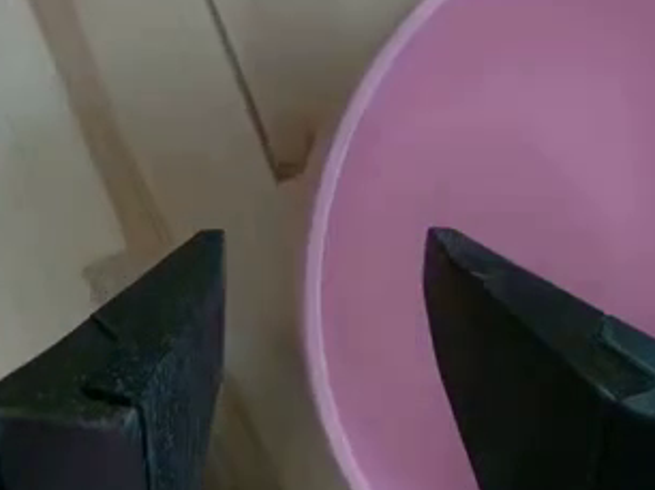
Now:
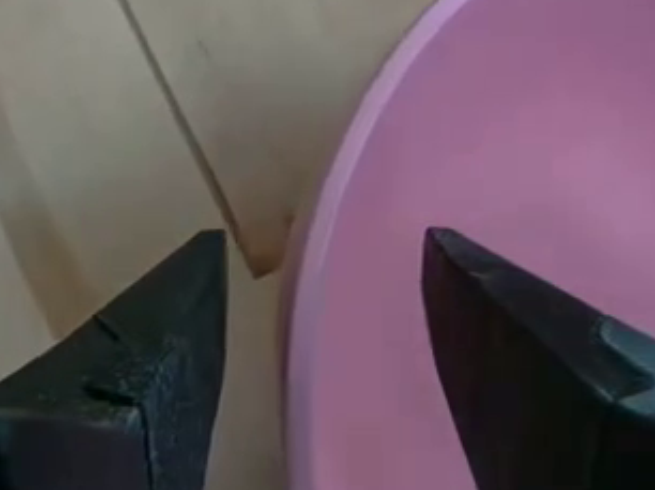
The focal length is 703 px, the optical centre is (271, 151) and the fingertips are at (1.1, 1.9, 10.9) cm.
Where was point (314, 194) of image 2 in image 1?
[330, 135]
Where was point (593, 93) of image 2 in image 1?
[574, 61]
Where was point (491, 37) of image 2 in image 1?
[492, 9]
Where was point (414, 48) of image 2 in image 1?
[421, 17]
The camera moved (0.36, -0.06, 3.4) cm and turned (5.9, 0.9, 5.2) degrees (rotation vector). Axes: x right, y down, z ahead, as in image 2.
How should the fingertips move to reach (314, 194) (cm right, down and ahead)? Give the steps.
Same point in image 1: (330, 135)
Lens distortion: small
With the camera's turn undone = (330, 135) rotated by (-5.9, -0.9, -5.2) degrees = (321, 203)
Shift in y = 203 - 194 = 9 px, too small to triangulate
Depth by eye ≈ 10.4 cm
Right of the camera = (x - centre x) * depth / focal length = (314 - 271) * 10.4 / 703 = 0.6 cm
Down from the camera = (y - centre y) * depth / focal length = (194 - 151) * 10.4 / 703 = 0.6 cm
Offset = (right, down, depth) - fingertips = (0.6, 0.6, 10.4) - (1.1, 1.9, 10.9) = (-0.5, -1.3, -0.5) cm
Would closing now pinch that exact spot? maybe
